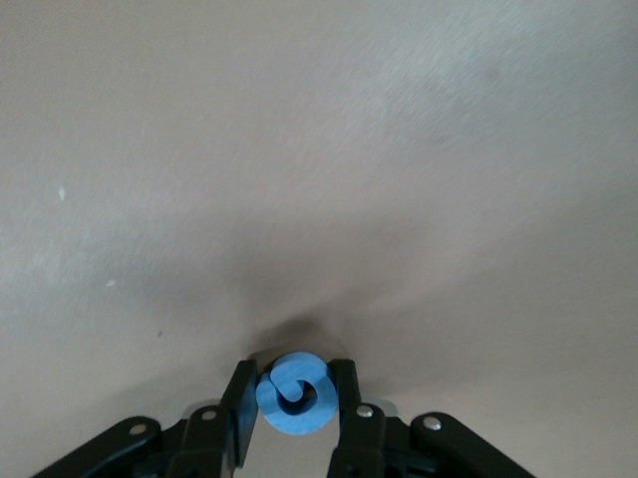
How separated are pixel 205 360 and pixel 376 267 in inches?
3.18

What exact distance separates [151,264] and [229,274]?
3.2 cm

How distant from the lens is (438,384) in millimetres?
159

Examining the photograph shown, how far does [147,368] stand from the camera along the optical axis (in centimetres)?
16.2

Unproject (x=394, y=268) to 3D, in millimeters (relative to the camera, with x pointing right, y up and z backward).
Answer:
(29, -11, -152)

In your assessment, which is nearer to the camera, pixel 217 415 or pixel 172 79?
pixel 217 415

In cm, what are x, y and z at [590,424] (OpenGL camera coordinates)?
(11.2, -7.7, -15.9)

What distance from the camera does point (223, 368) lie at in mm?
161

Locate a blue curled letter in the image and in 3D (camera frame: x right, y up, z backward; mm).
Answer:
(294, 393), at (-10, -59, -147)

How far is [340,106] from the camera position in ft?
0.47

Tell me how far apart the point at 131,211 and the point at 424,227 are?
11.5cm

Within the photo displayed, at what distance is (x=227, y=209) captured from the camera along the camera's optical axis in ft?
0.49

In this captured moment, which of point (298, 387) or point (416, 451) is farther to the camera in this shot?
point (298, 387)

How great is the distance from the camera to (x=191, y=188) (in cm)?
15.0

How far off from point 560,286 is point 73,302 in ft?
0.65

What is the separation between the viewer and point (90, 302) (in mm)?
159

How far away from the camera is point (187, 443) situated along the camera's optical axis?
0.10 metres
